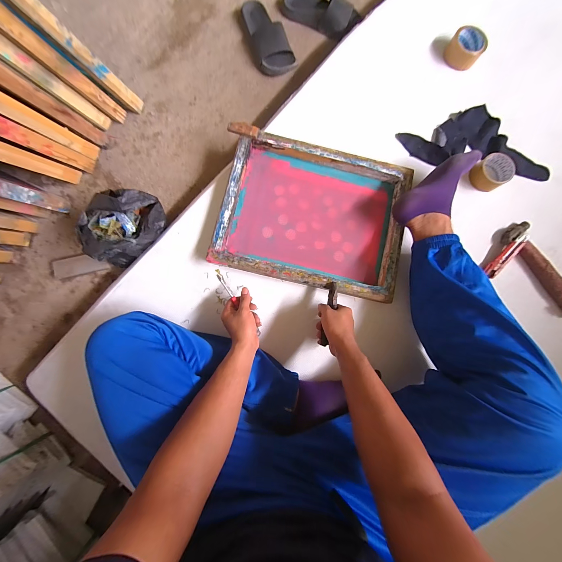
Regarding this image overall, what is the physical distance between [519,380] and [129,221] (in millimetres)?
826

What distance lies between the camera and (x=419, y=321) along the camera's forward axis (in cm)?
54.9

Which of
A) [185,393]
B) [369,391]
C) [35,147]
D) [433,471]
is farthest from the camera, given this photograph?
[35,147]

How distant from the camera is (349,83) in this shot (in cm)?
68.4

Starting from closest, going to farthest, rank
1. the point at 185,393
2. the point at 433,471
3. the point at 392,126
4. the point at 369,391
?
the point at 433,471 → the point at 369,391 → the point at 185,393 → the point at 392,126

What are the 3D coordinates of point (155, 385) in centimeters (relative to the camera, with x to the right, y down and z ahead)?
(-22.3, 18.7, 43.0)

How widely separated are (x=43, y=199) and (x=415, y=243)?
91.6cm

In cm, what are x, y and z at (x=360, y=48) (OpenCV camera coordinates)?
(22.5, -65.8, 68.6)

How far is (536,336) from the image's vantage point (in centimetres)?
64.0

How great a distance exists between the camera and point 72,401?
0.58 metres

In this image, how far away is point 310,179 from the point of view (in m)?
0.65

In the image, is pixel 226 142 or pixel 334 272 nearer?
pixel 334 272

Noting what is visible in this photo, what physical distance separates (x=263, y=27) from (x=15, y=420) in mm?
1222

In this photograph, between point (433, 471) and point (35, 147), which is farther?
point (35, 147)

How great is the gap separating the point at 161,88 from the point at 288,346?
0.86 m

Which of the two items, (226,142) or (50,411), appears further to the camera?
(226,142)

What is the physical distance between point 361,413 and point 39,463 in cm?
70.7

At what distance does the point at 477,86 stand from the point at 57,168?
1158mm

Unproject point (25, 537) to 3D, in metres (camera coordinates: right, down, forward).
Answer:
(-0.508, 0.509, 0.481)

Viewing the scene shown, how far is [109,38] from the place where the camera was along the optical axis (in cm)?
75.0

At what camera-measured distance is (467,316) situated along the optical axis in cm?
45.3

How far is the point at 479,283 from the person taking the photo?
1.553 feet

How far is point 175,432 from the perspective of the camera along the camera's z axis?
37.0 cm
